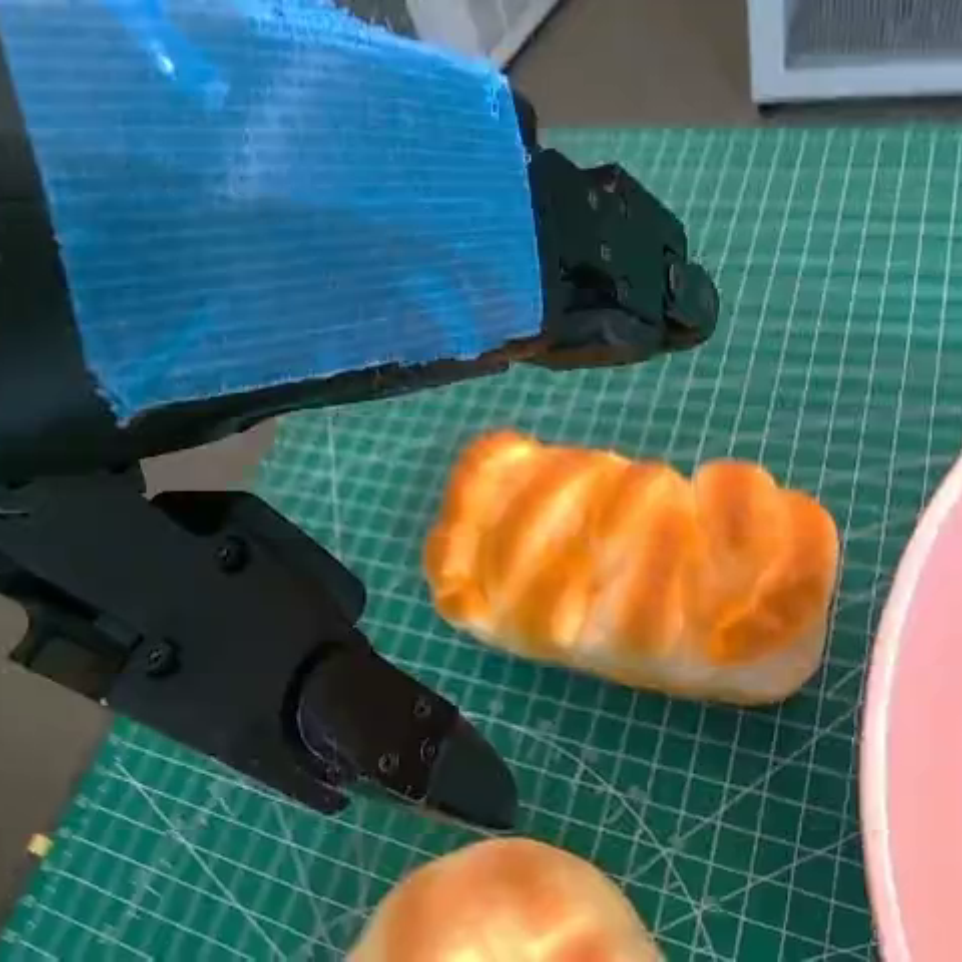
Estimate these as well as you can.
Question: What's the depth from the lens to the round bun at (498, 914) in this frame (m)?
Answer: 0.159

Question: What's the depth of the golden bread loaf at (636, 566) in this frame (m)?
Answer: 0.194

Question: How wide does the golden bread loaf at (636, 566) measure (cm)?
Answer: 5.7

